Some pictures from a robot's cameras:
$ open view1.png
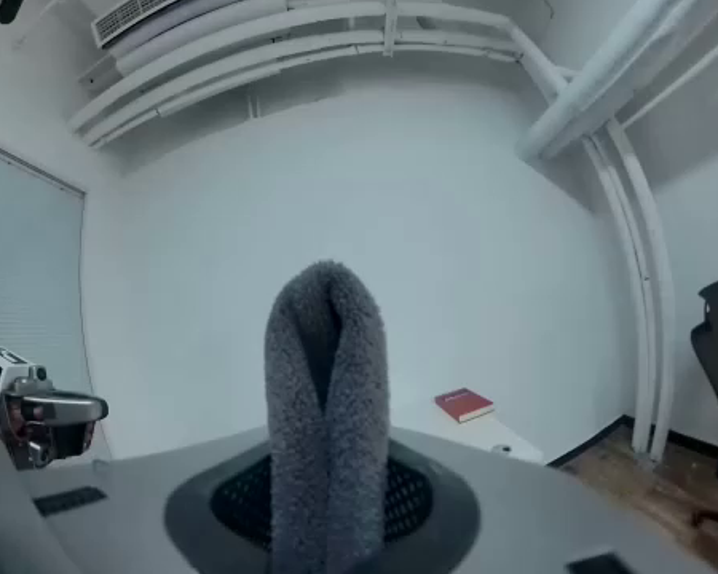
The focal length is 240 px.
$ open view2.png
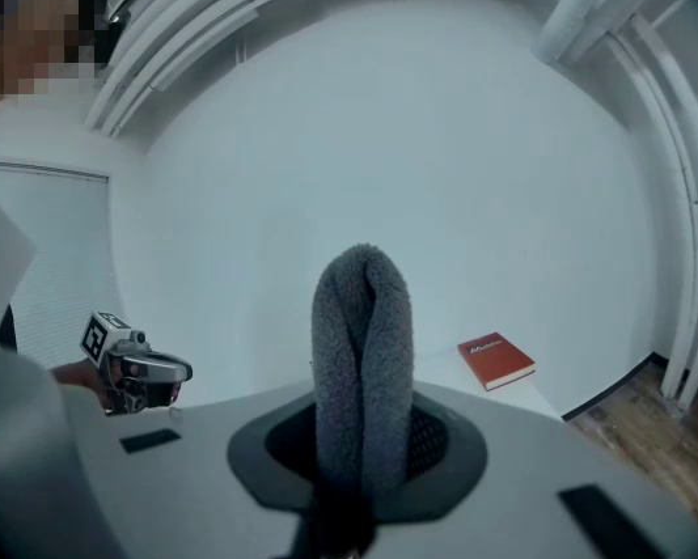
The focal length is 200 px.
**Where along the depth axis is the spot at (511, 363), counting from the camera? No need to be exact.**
0.5 m

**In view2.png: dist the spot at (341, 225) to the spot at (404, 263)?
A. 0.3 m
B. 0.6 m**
A.

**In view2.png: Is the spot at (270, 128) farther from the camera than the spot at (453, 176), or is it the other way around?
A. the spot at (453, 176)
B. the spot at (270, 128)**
B.

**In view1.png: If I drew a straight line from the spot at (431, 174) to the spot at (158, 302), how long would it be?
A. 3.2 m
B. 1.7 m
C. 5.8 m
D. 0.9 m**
B.

